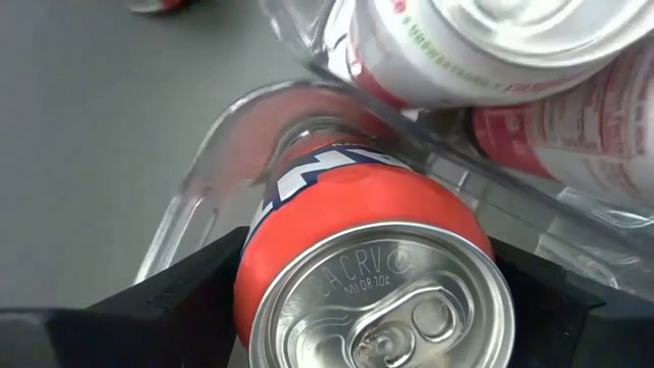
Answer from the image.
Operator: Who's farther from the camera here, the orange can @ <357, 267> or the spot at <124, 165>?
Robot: the spot at <124, 165>
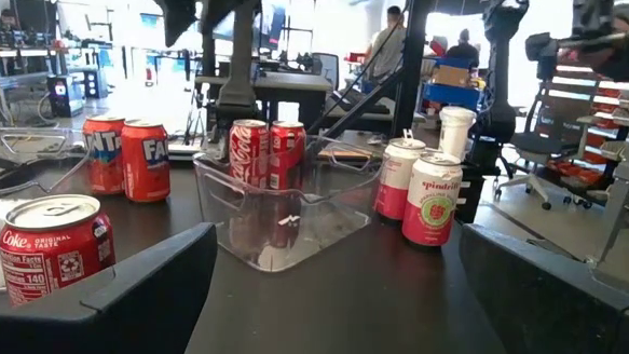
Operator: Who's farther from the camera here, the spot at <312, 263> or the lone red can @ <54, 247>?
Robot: the spot at <312, 263>
